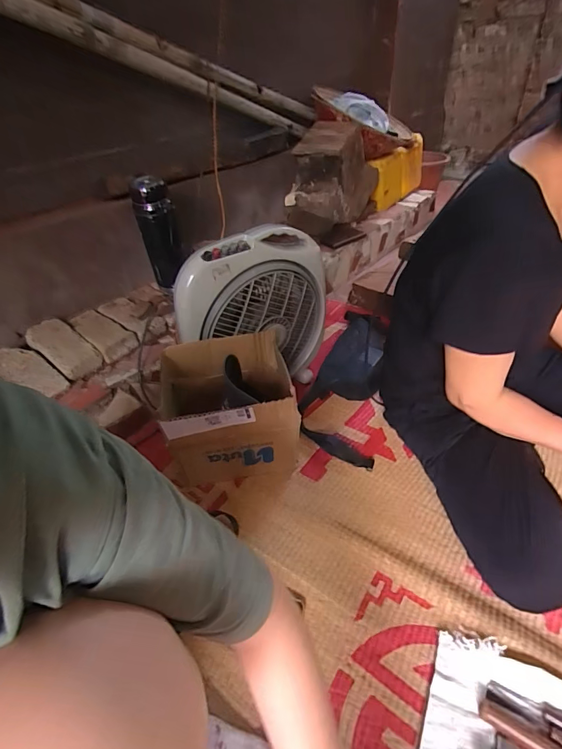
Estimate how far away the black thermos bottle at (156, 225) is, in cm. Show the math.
Edges: (137, 176), (172, 288)
Actual size ≈ 29.0 cm
Size in pixels = √((172 − 137)² + (288 − 176)²) = 117 px
Focal length ≈ 400 px
Distance = focal length × actual size ÷ size in pixels = 400 × 29.0 ÷ 117 = 99.1 cm
